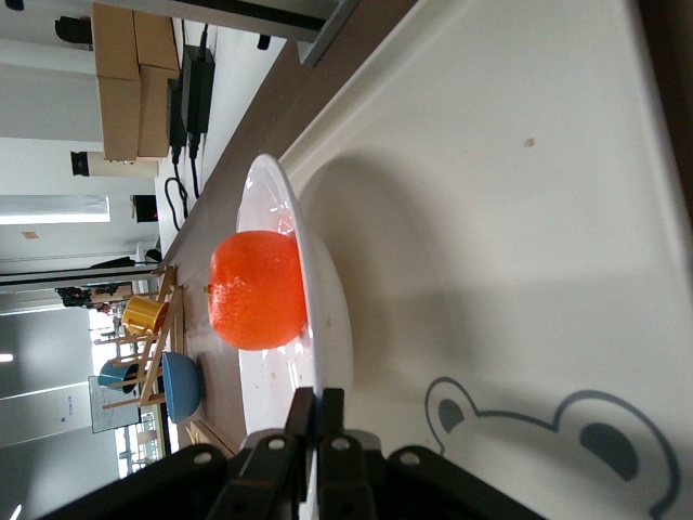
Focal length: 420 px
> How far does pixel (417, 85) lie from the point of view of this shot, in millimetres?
Pixel (417, 85) sits about 182 millimeters away.
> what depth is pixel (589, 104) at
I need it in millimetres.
It's roughly 119 millimeters from the lens.
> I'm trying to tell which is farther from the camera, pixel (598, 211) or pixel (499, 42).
Pixel (499, 42) is more distant.
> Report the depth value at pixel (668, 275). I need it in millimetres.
It's roughly 103 millimeters from the lens.
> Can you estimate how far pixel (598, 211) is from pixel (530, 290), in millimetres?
It comes to 34 millimeters.
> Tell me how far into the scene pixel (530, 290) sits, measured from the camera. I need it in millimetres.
It's 141 millimeters away.
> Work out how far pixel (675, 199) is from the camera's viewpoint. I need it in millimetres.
101 millimeters or so.
